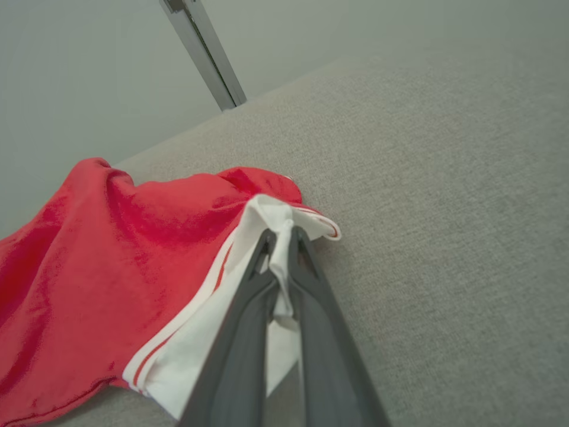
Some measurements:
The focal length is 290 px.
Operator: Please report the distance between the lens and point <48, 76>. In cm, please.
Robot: about 61.6 cm
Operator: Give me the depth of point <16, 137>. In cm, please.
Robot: about 68.9 cm
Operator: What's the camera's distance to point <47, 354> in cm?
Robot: about 17.8 cm
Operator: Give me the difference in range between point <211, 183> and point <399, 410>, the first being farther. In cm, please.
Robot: about 8.4 cm
